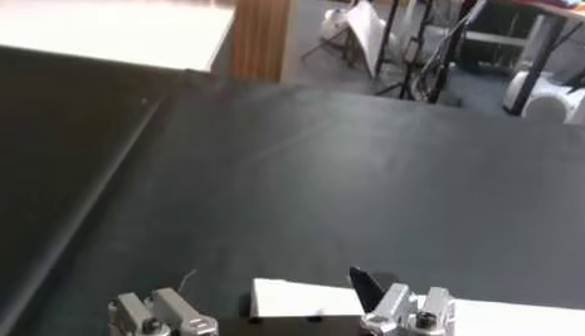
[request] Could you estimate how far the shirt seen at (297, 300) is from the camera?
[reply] Measured from the camera, the shirt seen at (297, 300) is 22.5 cm away.
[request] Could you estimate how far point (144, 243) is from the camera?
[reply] Measured from the camera, point (144, 243) is 27.0 cm away.
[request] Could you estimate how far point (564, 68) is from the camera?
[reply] Measured from the camera, point (564, 68) is 294.0 cm away.
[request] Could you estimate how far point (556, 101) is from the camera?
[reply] Measured from the camera, point (556, 101) is 261.1 cm away.
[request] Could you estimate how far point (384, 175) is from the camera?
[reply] Measured from the camera, point (384, 175) is 39.6 cm away.
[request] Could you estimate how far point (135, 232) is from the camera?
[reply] Measured from the camera, point (135, 232) is 27.8 cm away.
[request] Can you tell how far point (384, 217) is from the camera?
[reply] Point (384, 217) is at a depth of 34.1 cm.
